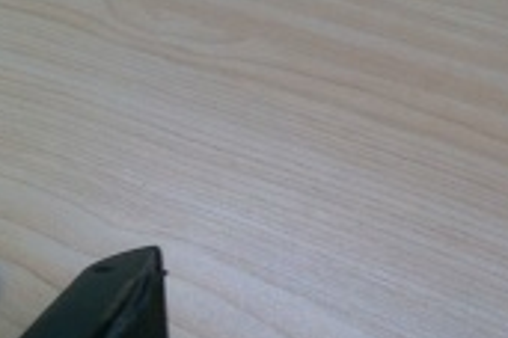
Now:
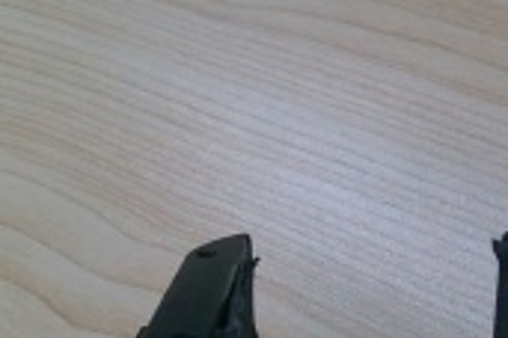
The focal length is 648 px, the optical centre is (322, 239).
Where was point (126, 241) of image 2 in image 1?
[105, 226]
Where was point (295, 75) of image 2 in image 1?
[247, 106]
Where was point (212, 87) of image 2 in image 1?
[178, 114]
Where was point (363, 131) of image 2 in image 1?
[301, 147]
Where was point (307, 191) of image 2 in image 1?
[257, 189]
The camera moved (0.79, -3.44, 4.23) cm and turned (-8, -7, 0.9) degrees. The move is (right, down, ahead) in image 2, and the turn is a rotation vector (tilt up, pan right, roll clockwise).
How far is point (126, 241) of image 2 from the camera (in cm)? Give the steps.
Match in image 1: (105, 226)
Lens distortion: small
With the camera's turn undone = (105, 226) rotated by (8, 7, -0.9) degrees = (187, 139)
Disparity in y = 139 - 241 = -102 px
Pixels from centre = 139 - 239 = -100 px
Depth = (focal length * move down - pixels from centre * move ahead) / disparity = (648 * (-3.44) - (-100) * 4.23) / (-102) = (-2229.12 - (-423)) / (-102) = -1806.12 / (-102) = 17.7 cm
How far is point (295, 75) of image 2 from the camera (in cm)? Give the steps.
Match in image 1: (247, 106)
Lens distortion: small
With the camera's turn undone = (247, 106) rotated by (8, 7, -0.9) degrees = (322, 10)
Disparity in y = 10 - 75 = -65 px
Pixels from centre = 10 - 239 = -229 px
Depth = (focal length * move down - pixels from centre * move ahead) / disparity = (648 * (-3.44) - (-229) * 4.23) / (-65) = (-2229.12 - (-968.67)) / (-65) = -1260.45 / (-65) = 19.4 cm
